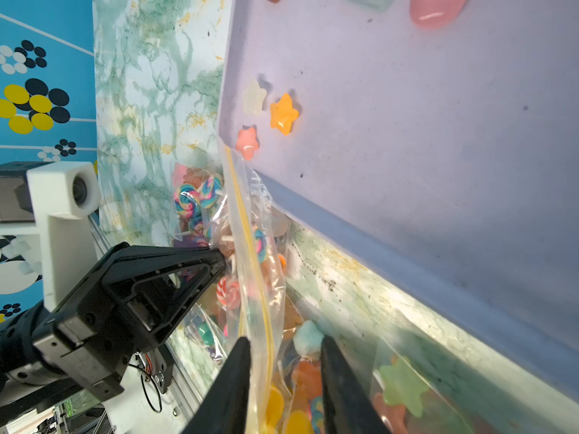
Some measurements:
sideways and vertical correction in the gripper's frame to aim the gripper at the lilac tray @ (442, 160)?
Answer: right 7.0cm and up 6.0cm
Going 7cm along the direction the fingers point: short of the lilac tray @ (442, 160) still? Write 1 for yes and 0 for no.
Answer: 0
